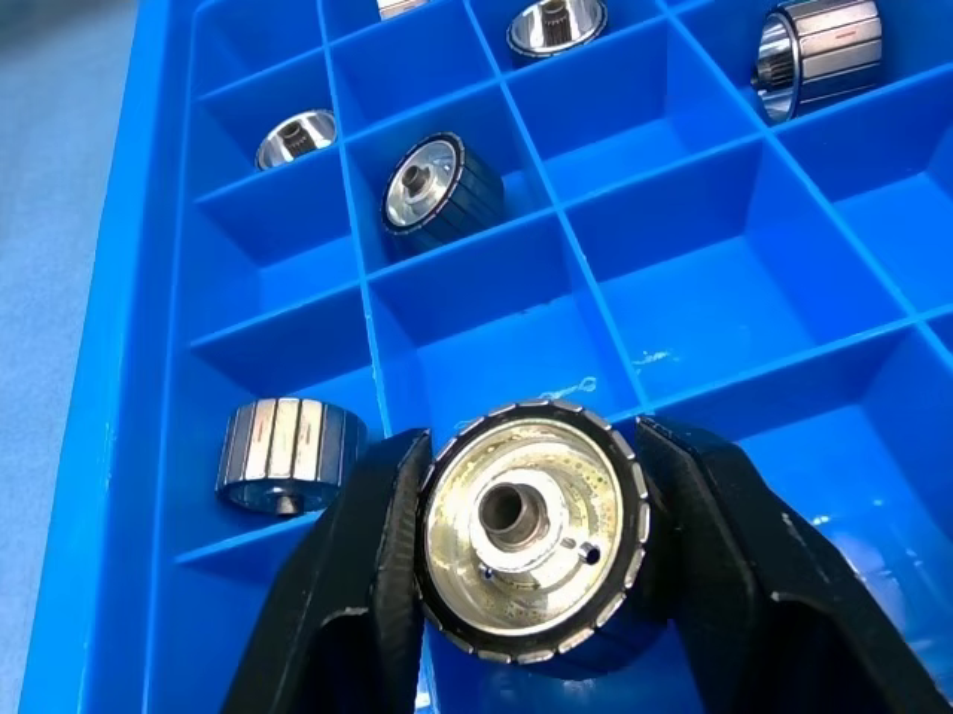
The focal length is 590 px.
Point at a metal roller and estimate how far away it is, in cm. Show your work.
Position in the image: (541, 539)
Edge pixels: (529, 667), (556, 400)
Apparent span = √((556 - 529)² + (667 - 400)²) = 268 px
Actual span ≈ 3.9 cm
Depth = focal length × actual span / apparent span = 590 × 3.9 / 268 = 8.6 cm
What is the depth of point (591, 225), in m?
0.14
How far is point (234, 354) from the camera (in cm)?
13.8
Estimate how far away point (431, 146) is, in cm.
15.7
